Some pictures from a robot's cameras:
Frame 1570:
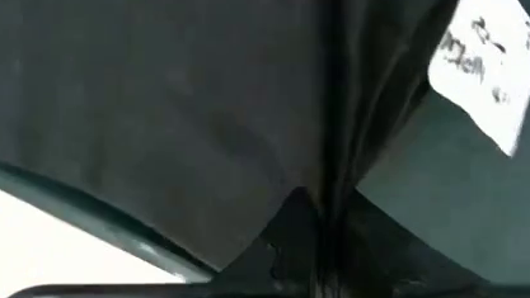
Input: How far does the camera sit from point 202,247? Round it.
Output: 18 centimeters
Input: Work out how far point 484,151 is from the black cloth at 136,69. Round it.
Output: 14 centimeters
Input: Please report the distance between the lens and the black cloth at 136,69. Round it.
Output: 17 centimeters
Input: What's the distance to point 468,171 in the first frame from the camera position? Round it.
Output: 15 centimeters
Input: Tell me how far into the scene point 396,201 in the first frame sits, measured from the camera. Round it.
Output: 16 centimeters
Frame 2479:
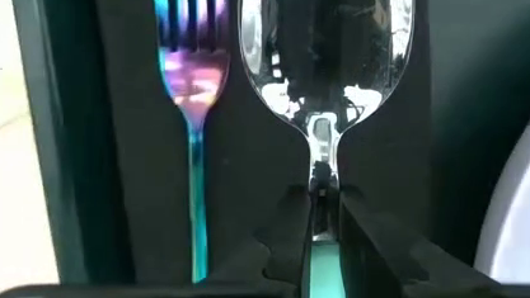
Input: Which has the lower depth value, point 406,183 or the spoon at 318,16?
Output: The spoon at 318,16
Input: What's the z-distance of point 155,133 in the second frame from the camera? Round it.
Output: 16 centimeters
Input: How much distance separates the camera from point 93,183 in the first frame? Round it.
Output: 18 centimeters
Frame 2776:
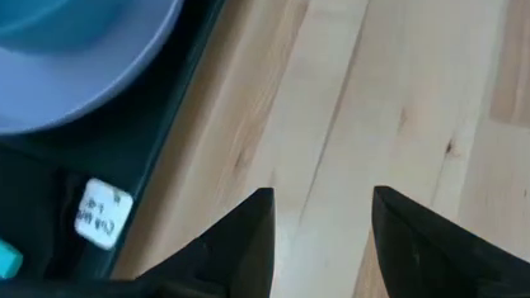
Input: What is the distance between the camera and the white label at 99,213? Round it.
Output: 29 centimeters
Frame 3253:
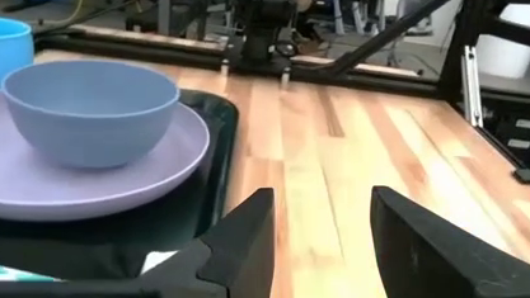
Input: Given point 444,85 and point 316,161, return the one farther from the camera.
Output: Point 444,85
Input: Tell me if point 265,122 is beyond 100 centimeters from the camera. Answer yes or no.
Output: No
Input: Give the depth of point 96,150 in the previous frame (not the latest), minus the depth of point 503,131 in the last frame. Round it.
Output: -46 centimeters
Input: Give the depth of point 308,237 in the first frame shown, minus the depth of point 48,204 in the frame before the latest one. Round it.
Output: -23 centimeters
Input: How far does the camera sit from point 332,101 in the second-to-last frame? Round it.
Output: 29 centimeters
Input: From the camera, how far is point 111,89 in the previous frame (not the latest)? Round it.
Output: 29 centimeters
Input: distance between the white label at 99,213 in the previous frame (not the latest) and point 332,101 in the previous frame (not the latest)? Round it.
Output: 18 centimeters
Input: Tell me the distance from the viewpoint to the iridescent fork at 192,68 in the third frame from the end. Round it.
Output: 15 centimeters
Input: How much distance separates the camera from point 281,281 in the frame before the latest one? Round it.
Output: 26 centimeters
